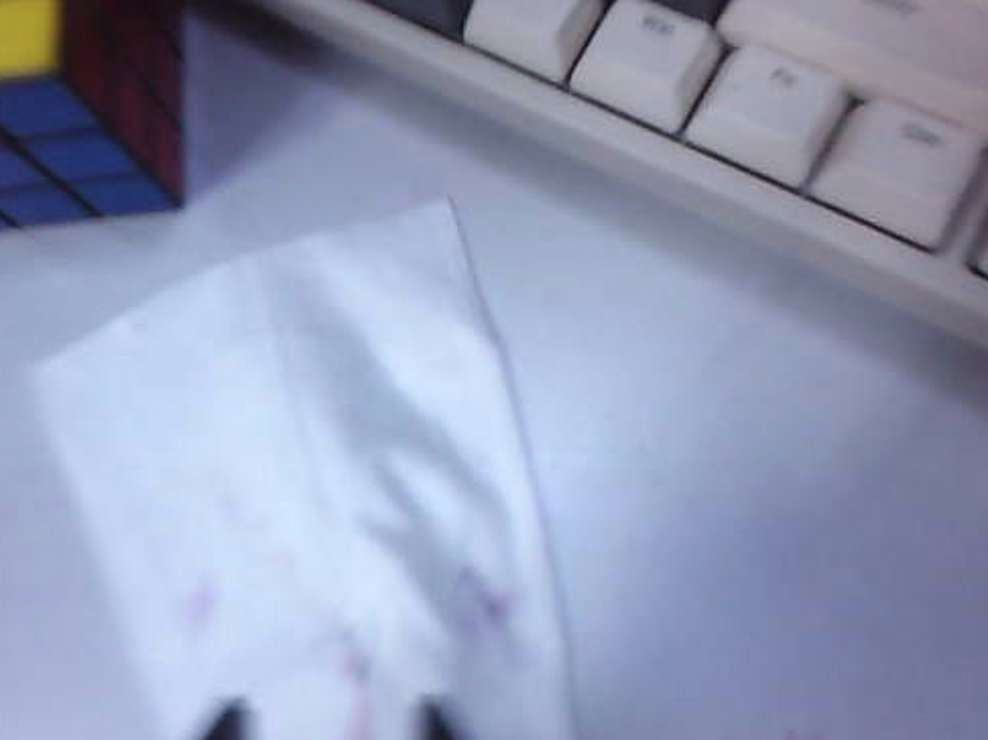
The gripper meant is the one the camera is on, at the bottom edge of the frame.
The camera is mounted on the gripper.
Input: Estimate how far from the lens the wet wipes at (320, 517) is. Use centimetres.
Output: 19.5 cm.
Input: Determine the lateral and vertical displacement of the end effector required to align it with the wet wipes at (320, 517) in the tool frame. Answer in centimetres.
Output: It's 1.4 cm to the left and 5.0 cm down.
